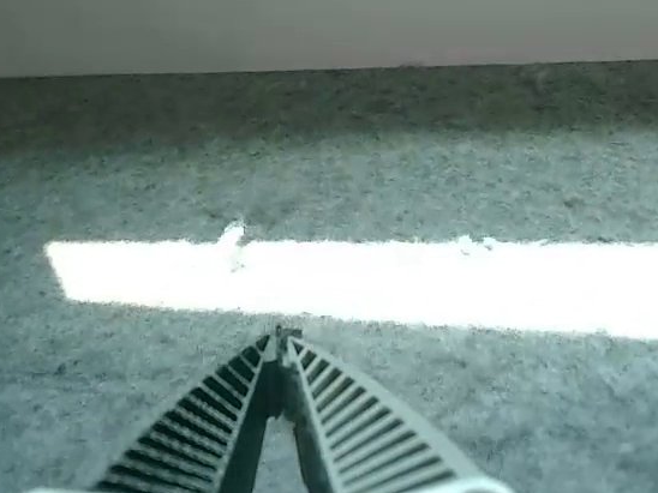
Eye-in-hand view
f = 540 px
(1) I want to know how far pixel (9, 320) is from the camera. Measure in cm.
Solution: I'd estimate 25.8 cm.
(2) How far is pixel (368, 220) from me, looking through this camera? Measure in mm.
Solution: 301 mm, roughly.
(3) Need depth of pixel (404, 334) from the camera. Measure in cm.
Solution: That's 24.3 cm.
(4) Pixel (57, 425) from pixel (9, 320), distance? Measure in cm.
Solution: I get 7.1 cm.
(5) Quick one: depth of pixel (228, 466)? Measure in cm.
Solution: It's 8.8 cm away.
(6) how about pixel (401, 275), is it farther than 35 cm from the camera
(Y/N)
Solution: N
